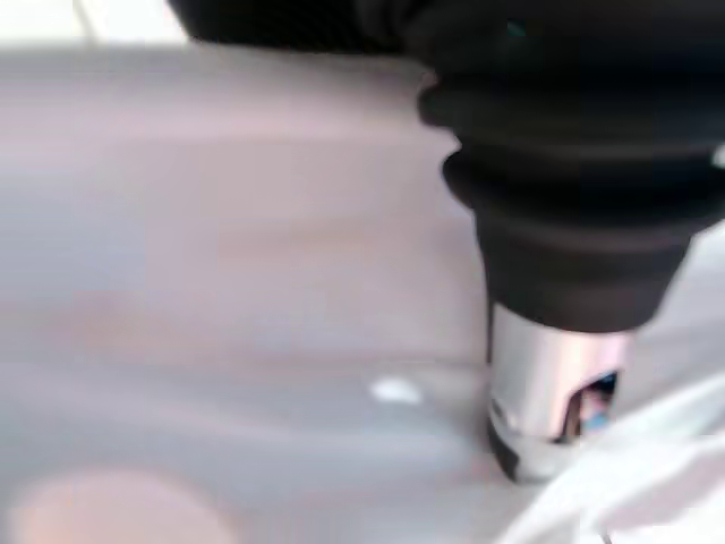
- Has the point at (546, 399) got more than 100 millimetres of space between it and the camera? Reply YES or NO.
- YES
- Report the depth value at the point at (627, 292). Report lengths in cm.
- Around 16.3 centimetres.
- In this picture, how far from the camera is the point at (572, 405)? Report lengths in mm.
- It's roughly 205 millimetres from the lens.
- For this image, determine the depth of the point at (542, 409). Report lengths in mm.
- About 204 millimetres from the camera.
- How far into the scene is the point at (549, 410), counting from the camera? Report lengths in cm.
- The depth is 20.4 centimetres.
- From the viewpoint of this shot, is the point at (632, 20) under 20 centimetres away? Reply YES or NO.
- YES
